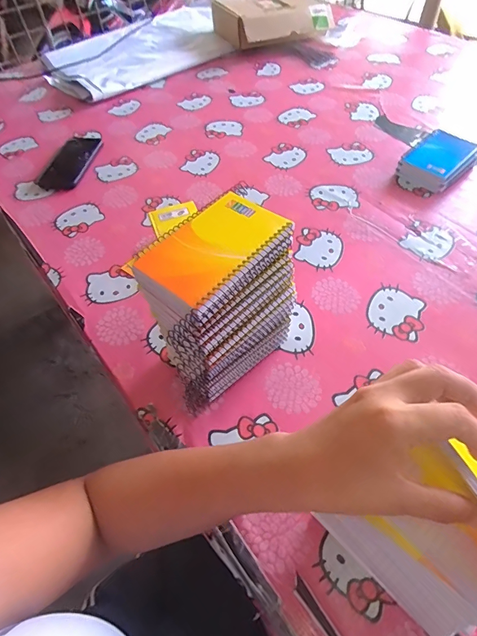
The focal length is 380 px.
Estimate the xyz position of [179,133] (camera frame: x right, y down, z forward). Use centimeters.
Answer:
(-12.8, -39.5, 82.0)

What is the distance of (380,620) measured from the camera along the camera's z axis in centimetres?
32.3

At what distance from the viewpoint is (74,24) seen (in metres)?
2.15

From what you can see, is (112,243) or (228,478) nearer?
(228,478)

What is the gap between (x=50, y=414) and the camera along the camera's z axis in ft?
5.00

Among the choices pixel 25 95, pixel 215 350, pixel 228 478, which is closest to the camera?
pixel 228 478

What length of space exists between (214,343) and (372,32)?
121.1 cm

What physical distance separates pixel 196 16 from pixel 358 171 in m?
0.89

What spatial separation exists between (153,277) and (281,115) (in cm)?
68.4

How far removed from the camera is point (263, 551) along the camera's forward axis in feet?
1.17

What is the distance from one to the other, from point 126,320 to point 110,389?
1.08 m

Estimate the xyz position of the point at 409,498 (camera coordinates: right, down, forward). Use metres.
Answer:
(0.097, 0.102, 0.216)

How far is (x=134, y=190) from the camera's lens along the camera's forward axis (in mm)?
708

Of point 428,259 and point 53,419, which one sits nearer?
point 428,259

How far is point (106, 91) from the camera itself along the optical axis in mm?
914

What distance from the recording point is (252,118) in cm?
84.5

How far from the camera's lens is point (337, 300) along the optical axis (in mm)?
532

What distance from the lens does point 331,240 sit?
0.60 m

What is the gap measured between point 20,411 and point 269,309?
1503 millimetres

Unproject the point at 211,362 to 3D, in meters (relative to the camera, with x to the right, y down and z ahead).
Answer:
(-0.027, 0.043, 0.372)

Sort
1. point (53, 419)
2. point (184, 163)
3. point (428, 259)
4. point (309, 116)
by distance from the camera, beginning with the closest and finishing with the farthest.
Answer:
1. point (428, 259)
2. point (184, 163)
3. point (309, 116)
4. point (53, 419)

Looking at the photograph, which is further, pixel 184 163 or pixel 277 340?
pixel 184 163

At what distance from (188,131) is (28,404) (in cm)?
126.4
